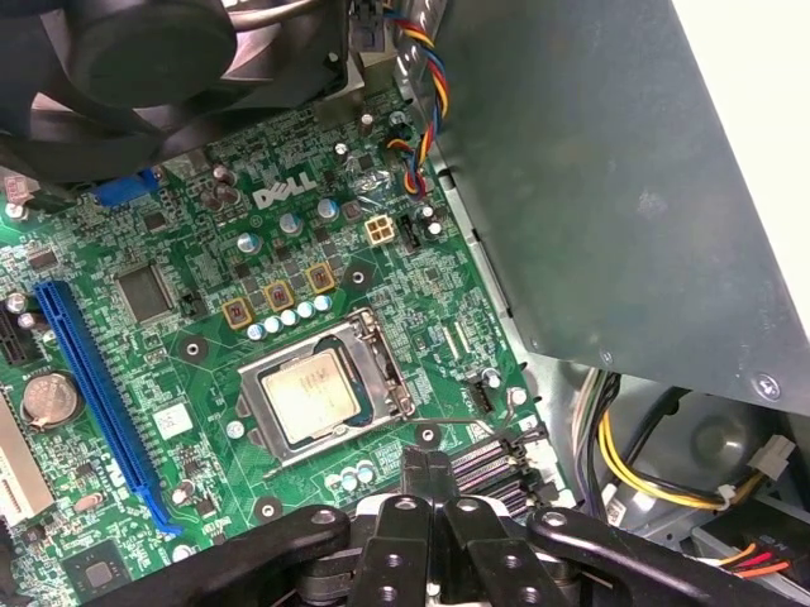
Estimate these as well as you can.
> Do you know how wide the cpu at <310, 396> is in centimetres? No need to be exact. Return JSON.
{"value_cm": 3}
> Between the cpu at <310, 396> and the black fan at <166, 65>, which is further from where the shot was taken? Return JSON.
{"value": "cpu"}
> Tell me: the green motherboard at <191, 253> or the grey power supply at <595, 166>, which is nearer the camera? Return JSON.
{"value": "grey power supply"}
